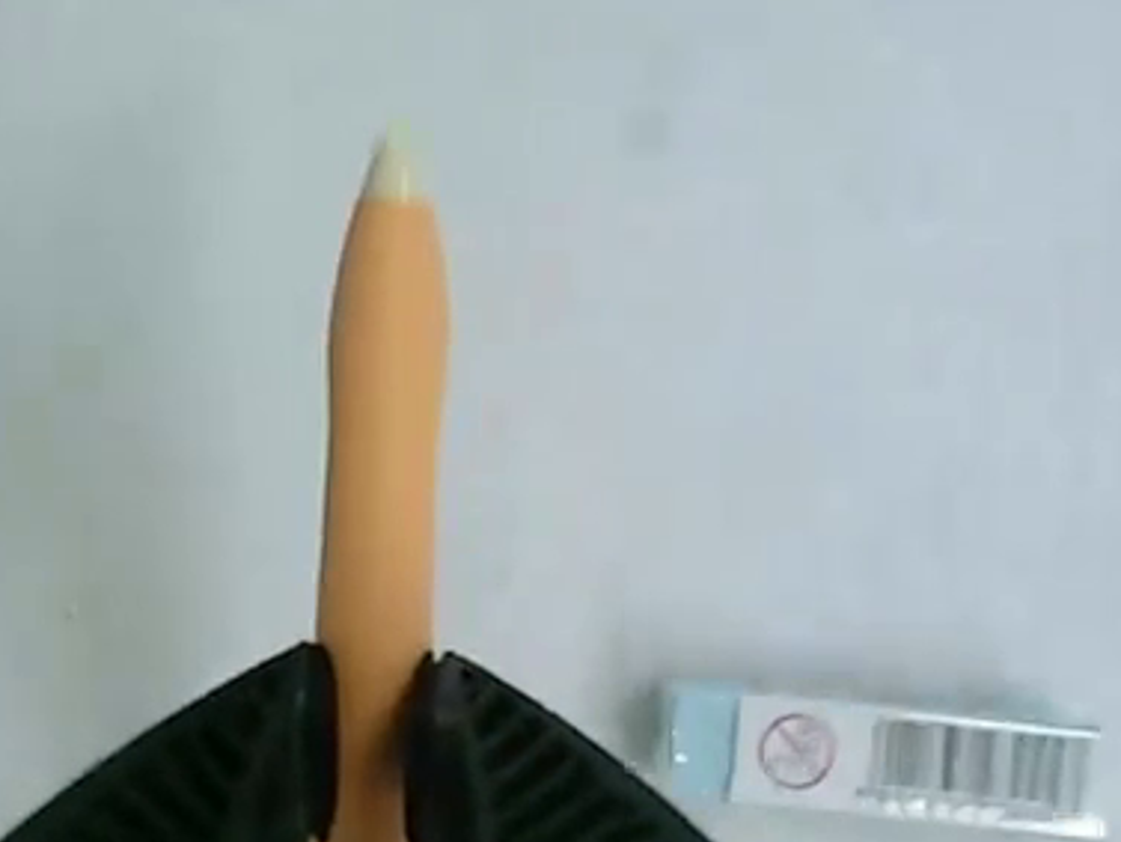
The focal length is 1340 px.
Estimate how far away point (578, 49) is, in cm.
19.5
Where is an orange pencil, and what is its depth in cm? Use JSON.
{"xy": [391, 293], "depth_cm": 13.4}
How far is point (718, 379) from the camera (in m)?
0.196
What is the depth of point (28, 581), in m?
0.201
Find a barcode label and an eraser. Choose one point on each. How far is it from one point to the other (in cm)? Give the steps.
Barcode label: at (917, 757), depth ≈ 17.7 cm
Eraser: at (753, 748), depth ≈ 17.8 cm
Gap in the image plane ≈ 2.1 cm
Depth gap = 17.8 − 17.7 = 0.1 cm
Straight-line distance = √(gap in the image plane² + depth gap²) = √(2.1² + 0.1²) = 2.1 cm
